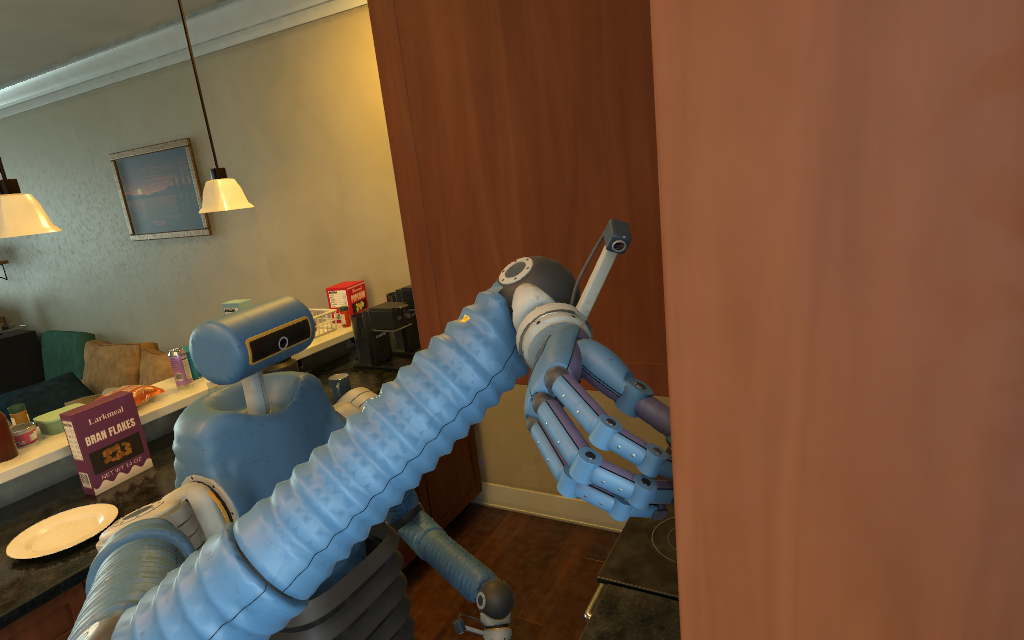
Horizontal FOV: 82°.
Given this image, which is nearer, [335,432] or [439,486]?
[335,432]

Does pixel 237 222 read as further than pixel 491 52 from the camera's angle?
Yes

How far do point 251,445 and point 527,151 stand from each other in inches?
27.64

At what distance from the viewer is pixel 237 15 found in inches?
119.88

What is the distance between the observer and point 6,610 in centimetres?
132.0

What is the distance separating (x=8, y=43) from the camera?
329.0 centimetres

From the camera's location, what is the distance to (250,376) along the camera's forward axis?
1.090 metres

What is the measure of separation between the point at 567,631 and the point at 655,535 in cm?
120.0

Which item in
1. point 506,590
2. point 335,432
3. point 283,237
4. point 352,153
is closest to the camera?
point 335,432

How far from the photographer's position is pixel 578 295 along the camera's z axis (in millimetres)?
550

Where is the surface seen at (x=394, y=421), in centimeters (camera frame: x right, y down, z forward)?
(-9.8, 8.5, 48.9)

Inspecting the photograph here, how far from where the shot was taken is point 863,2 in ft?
0.661

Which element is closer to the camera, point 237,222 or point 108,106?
point 237,222

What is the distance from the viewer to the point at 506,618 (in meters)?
1.344

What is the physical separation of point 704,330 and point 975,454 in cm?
10.8

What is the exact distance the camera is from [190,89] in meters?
3.439

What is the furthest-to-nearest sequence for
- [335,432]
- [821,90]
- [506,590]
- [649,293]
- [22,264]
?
[22,264], [506,590], [649,293], [335,432], [821,90]

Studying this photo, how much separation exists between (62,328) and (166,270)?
1.737m

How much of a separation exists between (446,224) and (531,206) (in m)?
0.167

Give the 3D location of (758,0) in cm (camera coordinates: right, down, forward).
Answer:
(9.1, -11.7, 21.6)

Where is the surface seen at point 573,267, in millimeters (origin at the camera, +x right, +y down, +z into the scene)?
(97, -82, 921)

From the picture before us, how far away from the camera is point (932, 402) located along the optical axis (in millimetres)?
224

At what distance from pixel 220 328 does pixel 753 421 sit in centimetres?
92.3
